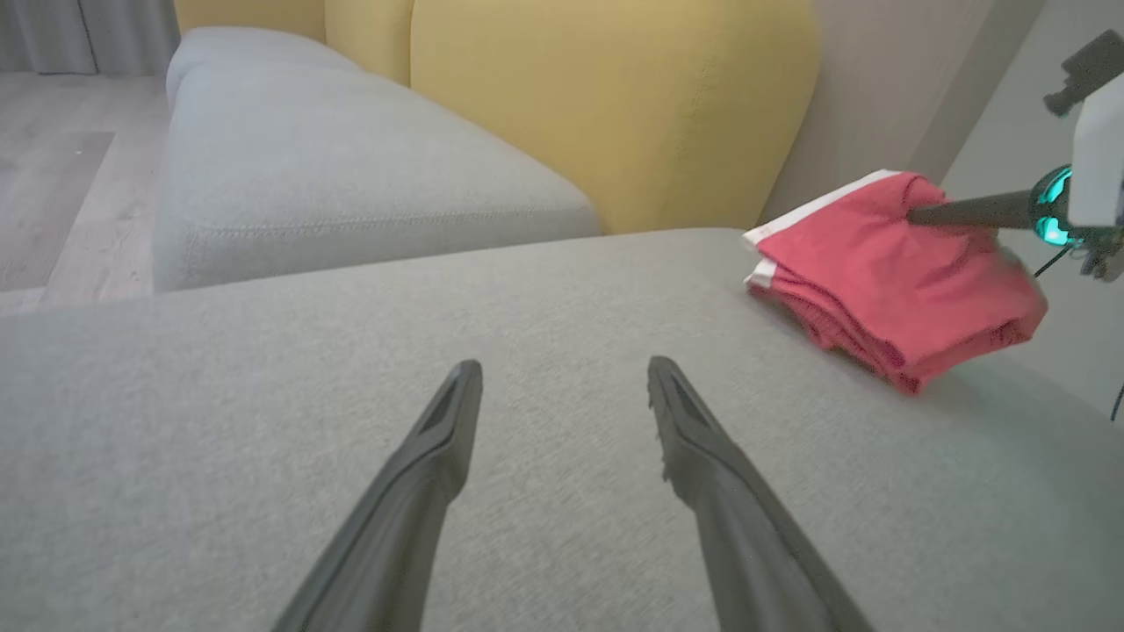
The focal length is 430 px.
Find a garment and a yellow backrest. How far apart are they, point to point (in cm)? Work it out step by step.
Garment: at (911, 295), depth ≈ 29.4 cm
Yellow backrest: at (645, 90), depth ≈ 63.1 cm
Difference in the image plane ≈ 35.6 cm
Depth difference = 63.1 - 29.4 = 33.7 cm
Distance = √(difference in the image plane² + depth difference²) = √(35.6² + 33.7²) = 49.0 cm
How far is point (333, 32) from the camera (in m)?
1.946
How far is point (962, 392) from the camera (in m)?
0.320
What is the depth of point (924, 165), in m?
0.651
